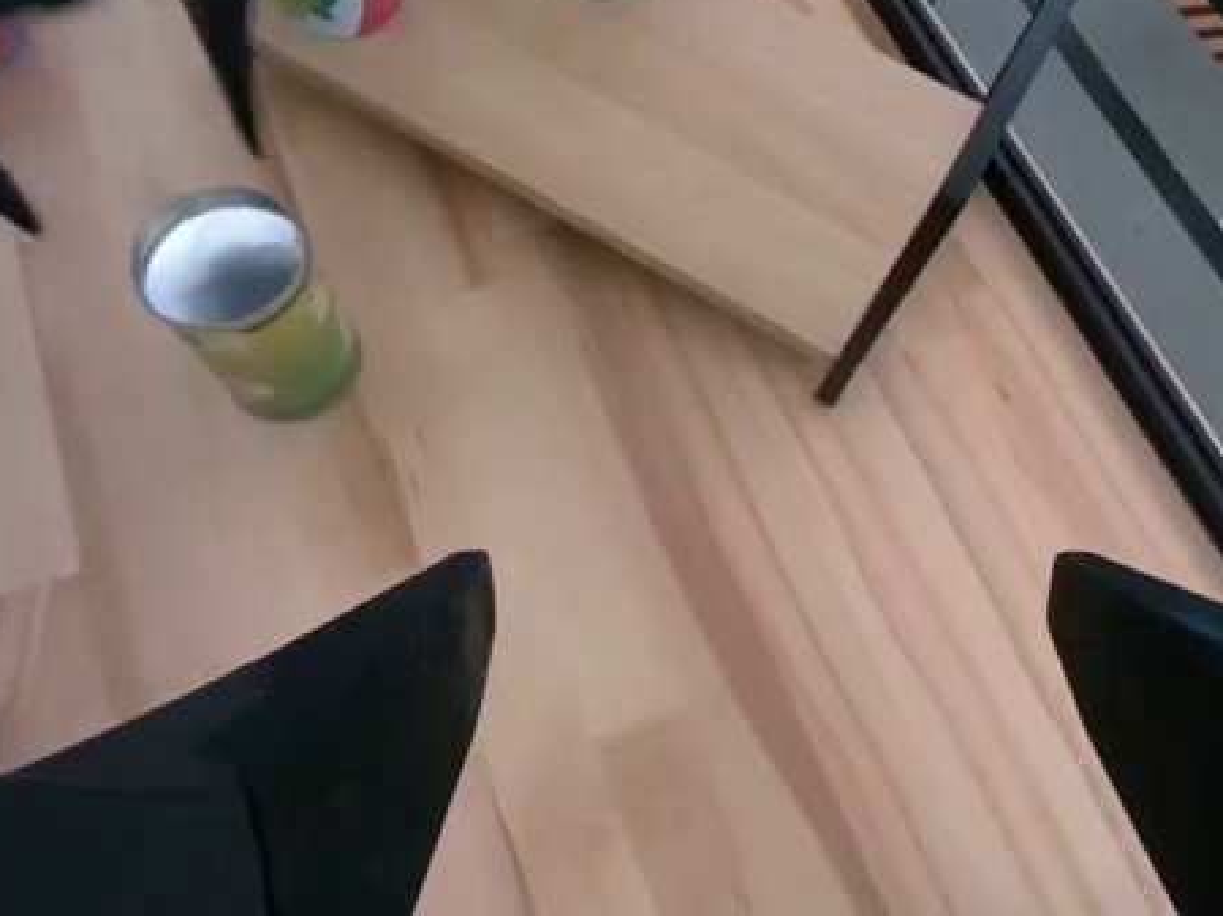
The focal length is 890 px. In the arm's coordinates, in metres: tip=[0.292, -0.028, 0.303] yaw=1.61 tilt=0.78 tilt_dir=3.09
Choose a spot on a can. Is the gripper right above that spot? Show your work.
Can: pixel (229, 286)
Where the gripper would land: (658, 761)
Offset right in the image ≈ -0.183 m
Offset up in the image ≈ 0.172 m
Image right, in the arm's axes = (cos(yaw), sin(yaw)) = (cos(1.61), sin(1.61)) = (-0.039, 0.999)
Image up, in the arm's axes = (-sin(yaw), cos(yaw)) = (-0.999, -0.039)
Move = offset right × image right + offset up × image up = -0.183 × (-0.039, 0.999) + 0.172 × (-0.999, -0.039) = (-0.165, -0.190) m
Target = tip + move = (0.292, -0.028) + (-0.165, -0.190) = (0.127, -0.218) m
Length of the move = √((-0.165)² + (-0.190)²) = 0.252 m
Lined up (within 0.02 m)? 0.252 ≥ 0.02, so no
